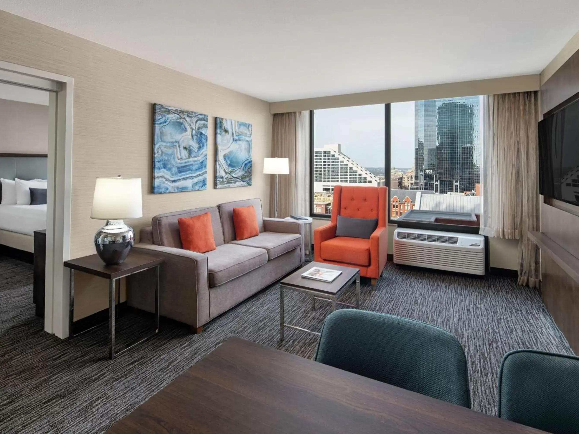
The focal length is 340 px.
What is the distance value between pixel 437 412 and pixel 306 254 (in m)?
4.49

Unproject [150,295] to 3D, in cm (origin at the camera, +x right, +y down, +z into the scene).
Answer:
(-127, 71, 307)

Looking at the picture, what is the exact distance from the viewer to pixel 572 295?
98.9 inches

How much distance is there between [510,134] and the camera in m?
4.10

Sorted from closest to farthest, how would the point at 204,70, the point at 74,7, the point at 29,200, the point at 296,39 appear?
the point at 74,7, the point at 296,39, the point at 204,70, the point at 29,200

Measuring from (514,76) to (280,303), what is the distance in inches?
149

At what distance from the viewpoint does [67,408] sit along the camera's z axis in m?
1.92

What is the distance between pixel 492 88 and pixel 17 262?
22.1ft

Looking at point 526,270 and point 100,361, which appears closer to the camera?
point 100,361

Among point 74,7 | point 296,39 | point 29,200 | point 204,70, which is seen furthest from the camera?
point 29,200

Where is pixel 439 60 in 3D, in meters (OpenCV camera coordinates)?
(1.54, -1.60, 3.46)

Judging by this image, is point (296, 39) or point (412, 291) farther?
point (412, 291)

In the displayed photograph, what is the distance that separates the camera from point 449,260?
4.32m

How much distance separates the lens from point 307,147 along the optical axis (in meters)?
5.53

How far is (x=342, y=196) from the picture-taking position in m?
4.68

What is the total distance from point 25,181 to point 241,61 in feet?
14.4

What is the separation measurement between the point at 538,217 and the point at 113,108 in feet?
15.7

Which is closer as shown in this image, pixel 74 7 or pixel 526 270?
pixel 74 7

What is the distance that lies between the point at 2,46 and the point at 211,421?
2.89 meters

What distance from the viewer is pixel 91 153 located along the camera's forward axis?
291 cm

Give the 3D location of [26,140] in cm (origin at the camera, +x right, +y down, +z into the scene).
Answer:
(-444, -130, 570)

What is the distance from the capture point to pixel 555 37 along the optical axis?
291 centimetres

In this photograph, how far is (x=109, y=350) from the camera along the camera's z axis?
252 centimetres
